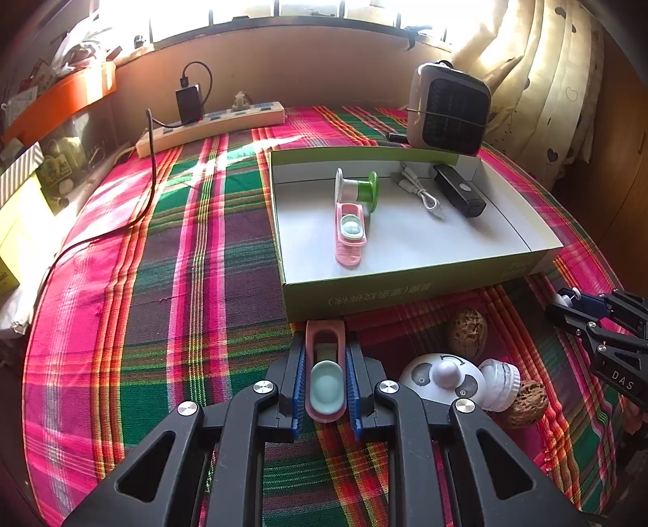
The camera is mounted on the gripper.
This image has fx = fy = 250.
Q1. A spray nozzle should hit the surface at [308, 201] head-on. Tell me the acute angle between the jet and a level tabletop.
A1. 88 degrees

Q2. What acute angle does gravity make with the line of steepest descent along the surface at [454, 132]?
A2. 6 degrees

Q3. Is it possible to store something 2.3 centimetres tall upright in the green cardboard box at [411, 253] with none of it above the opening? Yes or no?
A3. yes

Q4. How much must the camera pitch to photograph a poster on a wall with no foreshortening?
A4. 49 degrees

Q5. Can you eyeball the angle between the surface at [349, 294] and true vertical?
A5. 1 degree

